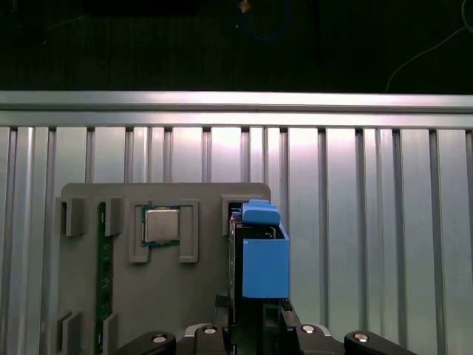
(1) I'd like to know the width of the processor chip. (Unit: meters) A rough figure will do.
Solution: About 0.03 metres.
